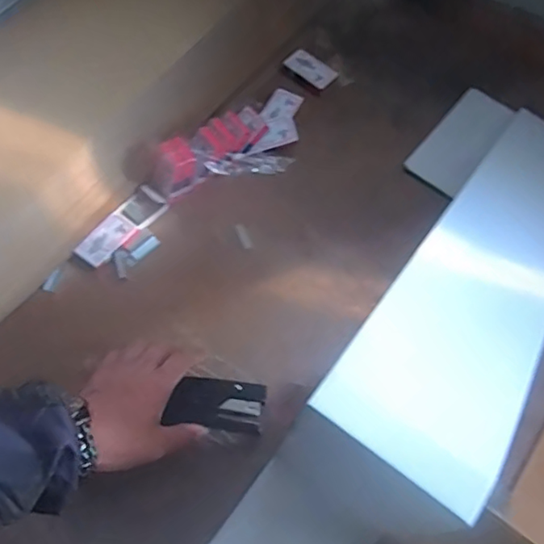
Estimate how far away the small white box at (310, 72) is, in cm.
78.7
